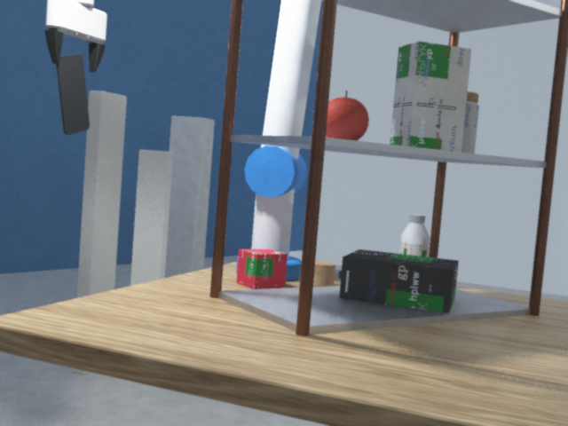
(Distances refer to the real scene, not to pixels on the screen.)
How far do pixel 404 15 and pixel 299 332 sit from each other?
595 mm

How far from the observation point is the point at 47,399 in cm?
224.7

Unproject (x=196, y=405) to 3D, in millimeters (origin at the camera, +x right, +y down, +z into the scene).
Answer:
(-288, 633, 2307)

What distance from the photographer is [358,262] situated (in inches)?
41.99

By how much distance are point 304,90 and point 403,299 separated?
1.398 ft

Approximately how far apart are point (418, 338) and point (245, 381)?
30.2cm

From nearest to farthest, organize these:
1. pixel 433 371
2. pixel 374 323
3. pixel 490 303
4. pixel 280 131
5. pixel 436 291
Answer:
pixel 433 371 < pixel 374 323 < pixel 436 291 < pixel 490 303 < pixel 280 131

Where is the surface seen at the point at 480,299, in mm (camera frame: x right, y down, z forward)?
(328, 145, 1169)

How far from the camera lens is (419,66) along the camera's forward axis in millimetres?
1025

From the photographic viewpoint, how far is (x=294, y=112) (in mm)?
1241

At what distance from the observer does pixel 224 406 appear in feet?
7.613

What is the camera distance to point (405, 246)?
52.29 inches

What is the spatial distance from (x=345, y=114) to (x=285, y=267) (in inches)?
12.72

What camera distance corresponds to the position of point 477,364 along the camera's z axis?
0.796 m

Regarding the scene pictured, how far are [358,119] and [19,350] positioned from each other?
0.527 m

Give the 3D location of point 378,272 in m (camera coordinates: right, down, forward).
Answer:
(0.143, 0.091, 1.058)

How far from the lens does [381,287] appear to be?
1.058m

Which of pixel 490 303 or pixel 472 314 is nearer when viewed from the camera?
pixel 472 314

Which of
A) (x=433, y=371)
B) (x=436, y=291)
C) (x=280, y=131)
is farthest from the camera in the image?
(x=280, y=131)

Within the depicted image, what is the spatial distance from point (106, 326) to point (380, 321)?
0.358 metres

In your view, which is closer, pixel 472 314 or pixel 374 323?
pixel 374 323

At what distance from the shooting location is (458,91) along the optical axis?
1048 mm

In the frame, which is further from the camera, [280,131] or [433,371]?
[280,131]
